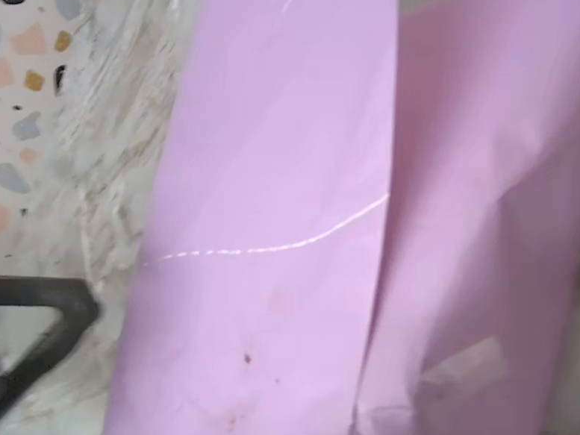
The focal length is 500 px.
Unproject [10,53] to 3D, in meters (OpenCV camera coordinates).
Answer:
(-0.325, -0.176, 0.715)

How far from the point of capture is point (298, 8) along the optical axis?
143 millimetres

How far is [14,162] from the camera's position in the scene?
28.11 inches

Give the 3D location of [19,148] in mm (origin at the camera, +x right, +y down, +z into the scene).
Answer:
(-326, -72, 719)

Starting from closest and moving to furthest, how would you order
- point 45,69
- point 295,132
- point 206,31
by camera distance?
point 295,132 < point 206,31 < point 45,69

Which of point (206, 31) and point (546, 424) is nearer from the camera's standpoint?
point (546, 424)

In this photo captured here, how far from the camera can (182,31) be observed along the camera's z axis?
1.481 feet

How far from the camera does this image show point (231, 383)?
0.453ft

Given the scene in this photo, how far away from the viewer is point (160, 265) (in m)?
0.181

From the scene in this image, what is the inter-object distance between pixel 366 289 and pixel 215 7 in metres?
0.115

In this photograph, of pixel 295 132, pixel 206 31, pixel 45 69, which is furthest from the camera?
pixel 45 69

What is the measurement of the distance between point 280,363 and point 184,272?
0.056 m

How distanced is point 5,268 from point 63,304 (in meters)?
0.568

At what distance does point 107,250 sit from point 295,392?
36.1 centimetres

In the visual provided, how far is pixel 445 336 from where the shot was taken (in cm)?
10.2

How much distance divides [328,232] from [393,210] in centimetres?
1.7

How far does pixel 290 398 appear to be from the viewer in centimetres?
11.9

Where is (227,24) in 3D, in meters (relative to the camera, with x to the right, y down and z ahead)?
(-0.017, -0.055, 0.174)

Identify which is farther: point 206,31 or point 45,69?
point 45,69

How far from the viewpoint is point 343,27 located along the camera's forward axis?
126mm

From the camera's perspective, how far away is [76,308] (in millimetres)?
203
